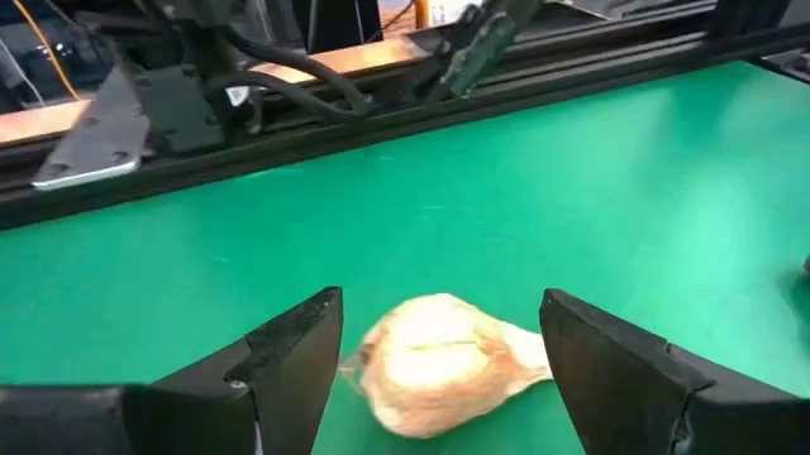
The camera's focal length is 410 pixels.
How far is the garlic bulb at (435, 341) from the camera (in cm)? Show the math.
Real size: about 3.7 cm
Endpoints: (413, 298), (475, 417)
Size in pixels = sqrt((475 - 413)^2 + (417 - 298)^2) = 134 px
Depth = focal length * real size / size in pixels = 410 * 3.7 / 134 = 11.3 cm
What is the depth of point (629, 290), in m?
0.160
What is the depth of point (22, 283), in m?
0.194
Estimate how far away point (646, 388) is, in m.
0.061
